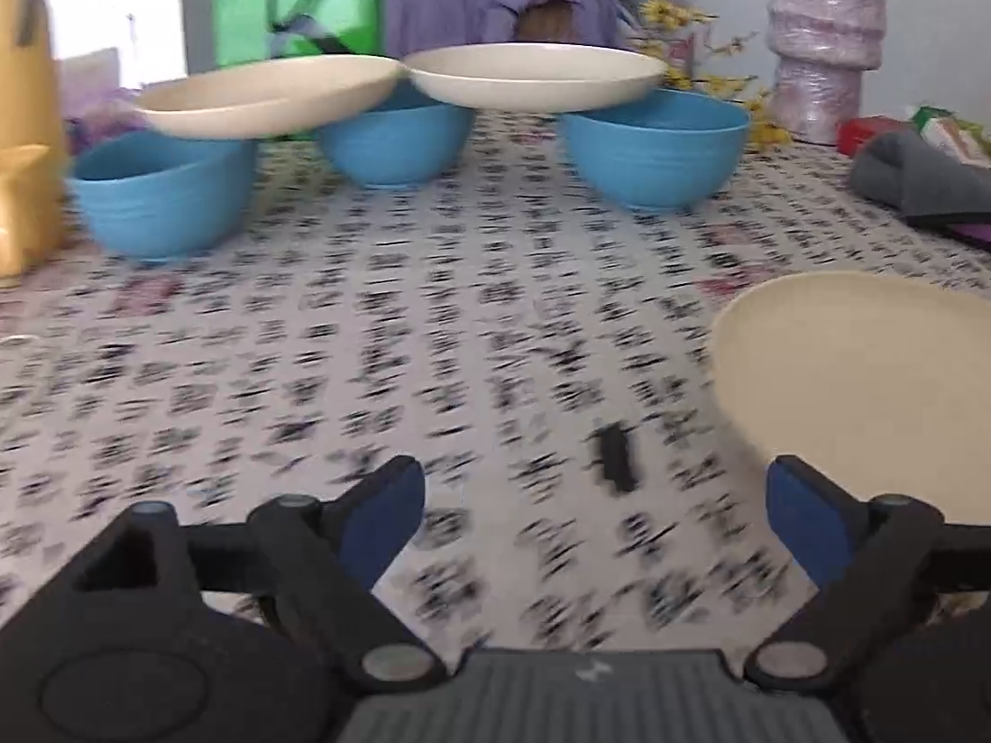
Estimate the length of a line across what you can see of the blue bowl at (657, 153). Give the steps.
Actual size: about 12.0 cm
Edge pixels: (578, 173), (747, 129)
Apparent size = sqrt((747 - 578)^2 + (173 - 129)^2) = 175 px
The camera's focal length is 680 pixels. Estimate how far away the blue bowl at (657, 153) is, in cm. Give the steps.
Depth = focal length * actual size / apparent size = 680 * 12.0 / 175 = 46.6 cm
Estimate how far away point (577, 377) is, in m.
0.30
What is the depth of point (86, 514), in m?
0.19
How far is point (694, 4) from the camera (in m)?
2.07
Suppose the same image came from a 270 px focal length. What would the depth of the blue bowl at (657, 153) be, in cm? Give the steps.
Depth = focal length * actual size / apparent size = 270 * 12.0 / 175 = 18.5 cm
